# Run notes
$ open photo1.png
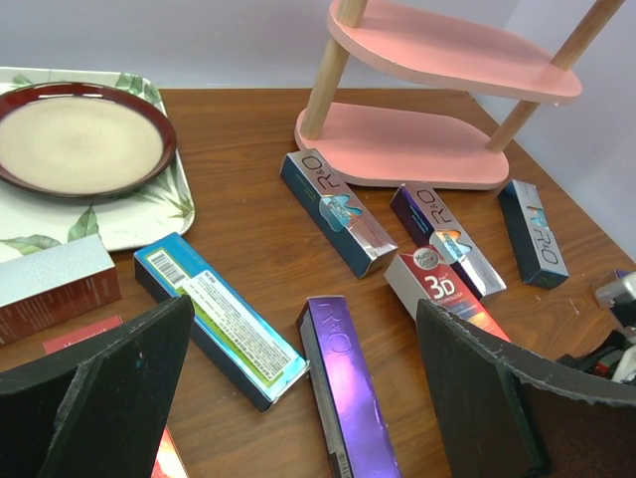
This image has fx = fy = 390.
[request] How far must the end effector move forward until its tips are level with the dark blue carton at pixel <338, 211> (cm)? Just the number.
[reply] 26.3
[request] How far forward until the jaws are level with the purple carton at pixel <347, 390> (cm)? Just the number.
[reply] 4.7
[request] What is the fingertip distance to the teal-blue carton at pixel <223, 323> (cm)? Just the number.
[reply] 21.8
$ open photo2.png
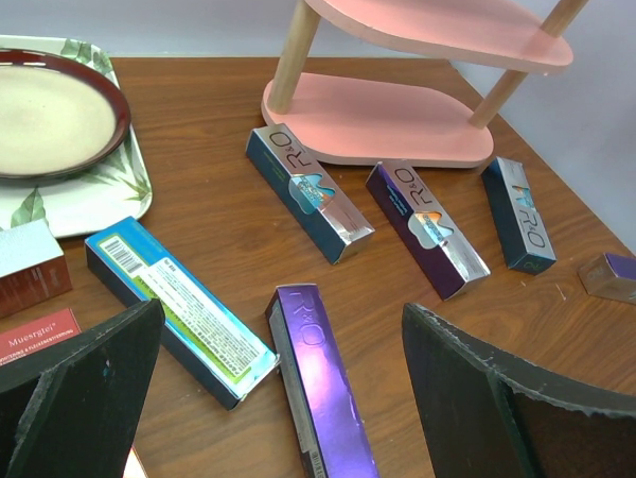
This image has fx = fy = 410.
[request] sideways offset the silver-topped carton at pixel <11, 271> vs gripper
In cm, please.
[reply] left: 20.5
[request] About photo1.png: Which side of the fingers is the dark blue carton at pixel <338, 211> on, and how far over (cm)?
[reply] right: 2.7
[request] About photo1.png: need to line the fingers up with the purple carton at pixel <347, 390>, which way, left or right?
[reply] right
